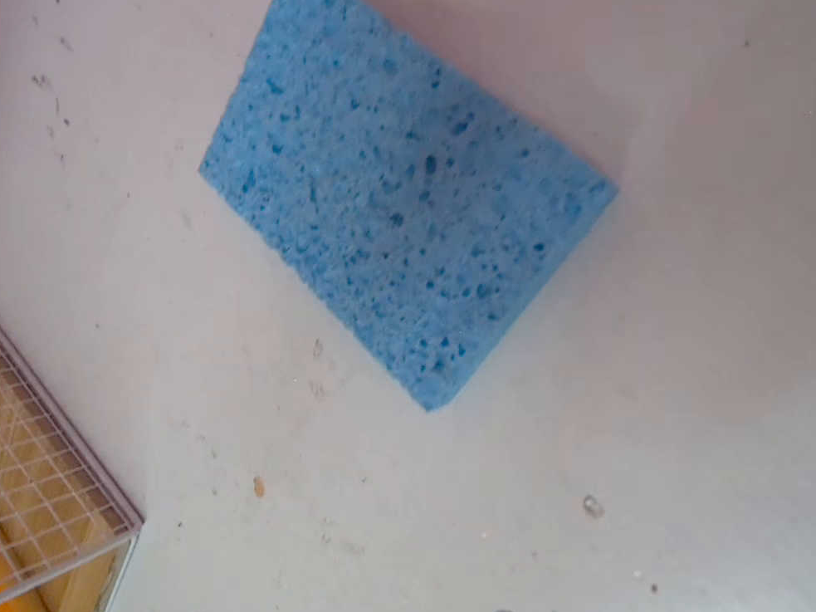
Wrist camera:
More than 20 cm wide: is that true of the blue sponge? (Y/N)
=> N
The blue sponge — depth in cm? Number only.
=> 16.1
